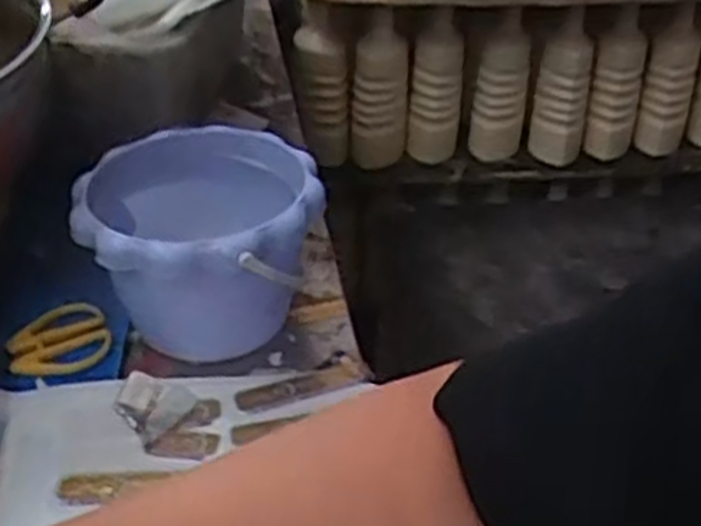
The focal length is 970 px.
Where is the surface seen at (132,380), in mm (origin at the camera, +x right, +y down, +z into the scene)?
(-138, 75, 624)

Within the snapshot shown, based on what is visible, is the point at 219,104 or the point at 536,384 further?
the point at 219,104

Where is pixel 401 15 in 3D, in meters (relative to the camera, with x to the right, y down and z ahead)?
(0.071, -0.345, 1.345)

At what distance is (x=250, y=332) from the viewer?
0.661 meters

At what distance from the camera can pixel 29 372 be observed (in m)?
0.641

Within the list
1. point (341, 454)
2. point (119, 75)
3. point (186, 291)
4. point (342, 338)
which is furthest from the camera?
point (119, 75)

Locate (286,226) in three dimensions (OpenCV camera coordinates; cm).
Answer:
(-3.9, -2.2, 59.3)

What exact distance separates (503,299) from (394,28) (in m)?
0.427

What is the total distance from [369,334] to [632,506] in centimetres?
88.3

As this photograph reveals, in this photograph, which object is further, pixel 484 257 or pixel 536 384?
pixel 484 257

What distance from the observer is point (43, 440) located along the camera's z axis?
23.57 inches

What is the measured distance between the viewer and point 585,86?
144.4 centimetres

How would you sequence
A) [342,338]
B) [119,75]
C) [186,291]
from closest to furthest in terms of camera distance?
1. [186,291]
2. [342,338]
3. [119,75]

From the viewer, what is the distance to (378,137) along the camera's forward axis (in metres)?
1.490

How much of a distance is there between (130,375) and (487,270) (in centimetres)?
72.2

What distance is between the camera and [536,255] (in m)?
1.287

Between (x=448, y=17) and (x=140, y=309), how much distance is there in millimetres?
899

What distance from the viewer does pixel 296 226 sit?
595 millimetres

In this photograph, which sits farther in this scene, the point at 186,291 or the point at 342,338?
the point at 342,338

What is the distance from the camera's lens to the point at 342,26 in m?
1.384

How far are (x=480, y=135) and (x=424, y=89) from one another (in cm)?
11.5

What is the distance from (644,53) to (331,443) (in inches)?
51.74

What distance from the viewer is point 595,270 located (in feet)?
4.189
